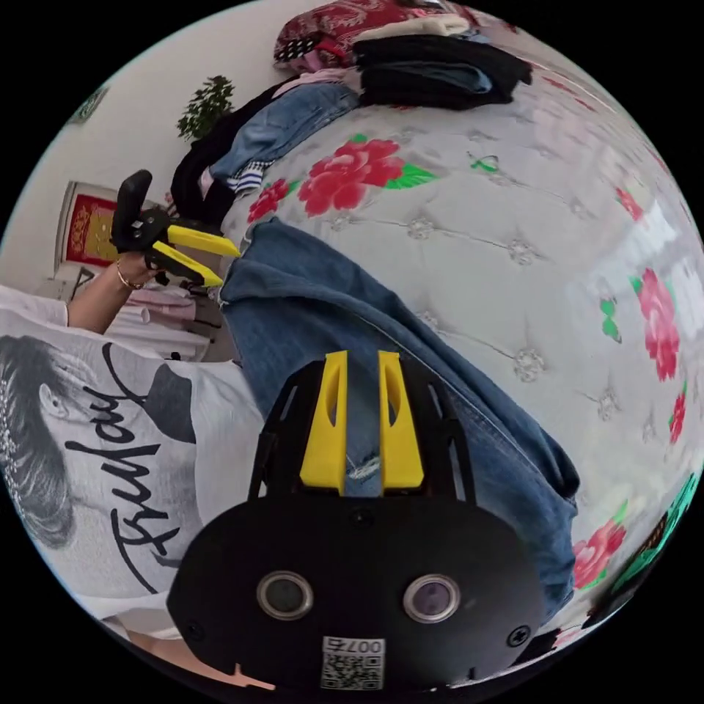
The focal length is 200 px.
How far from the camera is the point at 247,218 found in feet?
1.26

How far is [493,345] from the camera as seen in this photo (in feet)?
0.59

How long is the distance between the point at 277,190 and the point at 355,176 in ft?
0.68

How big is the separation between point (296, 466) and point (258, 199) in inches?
22.54

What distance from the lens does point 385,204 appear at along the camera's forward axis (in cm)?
23.4

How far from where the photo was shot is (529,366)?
0.16 meters

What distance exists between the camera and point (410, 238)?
0.717 feet

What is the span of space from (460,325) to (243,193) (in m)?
0.62

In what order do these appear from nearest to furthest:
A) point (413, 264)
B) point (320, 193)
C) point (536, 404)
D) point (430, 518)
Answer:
point (430, 518)
point (536, 404)
point (413, 264)
point (320, 193)

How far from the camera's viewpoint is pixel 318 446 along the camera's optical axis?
70 millimetres

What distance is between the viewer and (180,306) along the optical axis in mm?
994

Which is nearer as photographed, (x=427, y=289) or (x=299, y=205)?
(x=427, y=289)

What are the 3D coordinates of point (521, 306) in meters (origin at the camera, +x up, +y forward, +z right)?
(0.056, 0.166, 0.172)

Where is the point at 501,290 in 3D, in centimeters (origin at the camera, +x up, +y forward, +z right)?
(7.4, 17.5, 15.5)

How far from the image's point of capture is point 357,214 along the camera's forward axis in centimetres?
25.2

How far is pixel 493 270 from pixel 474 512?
0.23m

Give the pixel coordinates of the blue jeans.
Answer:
(352, 323)

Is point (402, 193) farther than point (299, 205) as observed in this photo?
No
